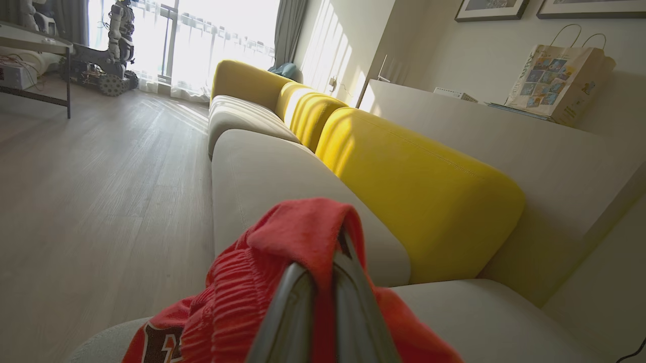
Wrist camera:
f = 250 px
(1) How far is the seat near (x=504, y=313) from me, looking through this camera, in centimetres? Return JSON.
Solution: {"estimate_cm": 64.9}
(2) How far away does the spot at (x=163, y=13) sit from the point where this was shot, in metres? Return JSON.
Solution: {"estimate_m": 2.930}
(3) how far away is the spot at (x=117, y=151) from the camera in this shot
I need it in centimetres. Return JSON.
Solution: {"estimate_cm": 147.5}
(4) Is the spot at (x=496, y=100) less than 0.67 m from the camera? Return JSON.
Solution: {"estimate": false}
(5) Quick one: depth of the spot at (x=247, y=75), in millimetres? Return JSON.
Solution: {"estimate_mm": 2561}
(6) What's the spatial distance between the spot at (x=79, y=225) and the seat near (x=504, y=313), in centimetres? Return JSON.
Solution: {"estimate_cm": 141.7}
